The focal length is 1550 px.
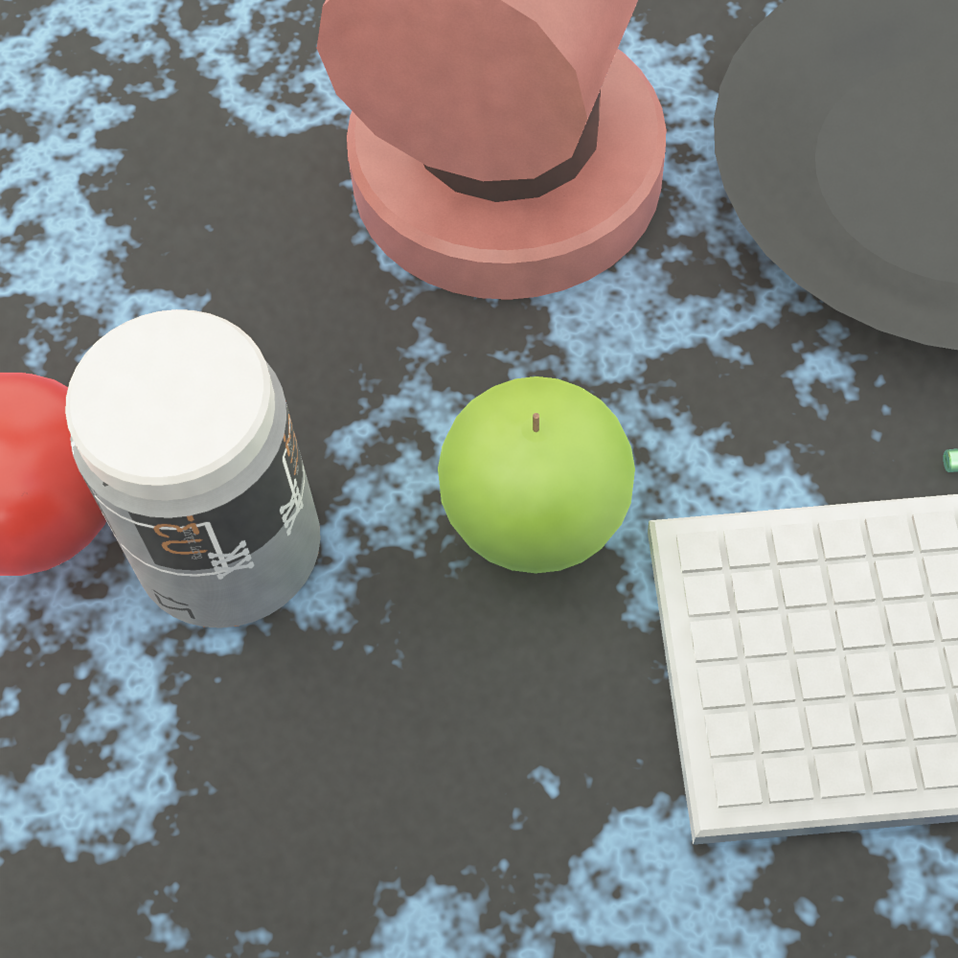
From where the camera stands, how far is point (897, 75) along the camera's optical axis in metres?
0.746

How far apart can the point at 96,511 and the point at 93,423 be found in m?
0.087

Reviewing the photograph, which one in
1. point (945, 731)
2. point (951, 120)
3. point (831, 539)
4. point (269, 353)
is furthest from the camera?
point (951, 120)

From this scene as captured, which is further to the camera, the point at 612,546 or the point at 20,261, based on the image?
the point at 20,261

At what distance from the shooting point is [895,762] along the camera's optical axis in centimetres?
57.3

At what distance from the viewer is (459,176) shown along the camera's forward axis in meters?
0.672

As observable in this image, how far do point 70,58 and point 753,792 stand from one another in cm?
48.9

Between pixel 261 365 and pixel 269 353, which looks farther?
pixel 269 353

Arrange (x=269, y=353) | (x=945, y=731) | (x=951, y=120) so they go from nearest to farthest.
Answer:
(x=945, y=731)
(x=269, y=353)
(x=951, y=120)

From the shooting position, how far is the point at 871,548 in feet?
2.021

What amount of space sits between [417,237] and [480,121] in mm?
81

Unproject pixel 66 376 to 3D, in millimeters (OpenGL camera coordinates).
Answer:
(-182, 45, -685)

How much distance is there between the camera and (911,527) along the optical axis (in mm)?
621

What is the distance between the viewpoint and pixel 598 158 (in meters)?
0.688

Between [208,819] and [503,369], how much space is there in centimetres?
22.9

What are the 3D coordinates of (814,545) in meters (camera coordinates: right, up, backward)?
(0.133, -0.026, -0.615)

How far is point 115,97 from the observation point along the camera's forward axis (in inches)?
29.94

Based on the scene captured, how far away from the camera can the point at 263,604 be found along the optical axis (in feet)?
2.004

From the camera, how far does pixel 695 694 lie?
59.1cm

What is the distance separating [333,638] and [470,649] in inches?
2.17

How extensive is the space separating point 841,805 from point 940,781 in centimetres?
3.7

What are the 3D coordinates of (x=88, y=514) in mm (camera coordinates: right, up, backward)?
(-152, -14, -603)
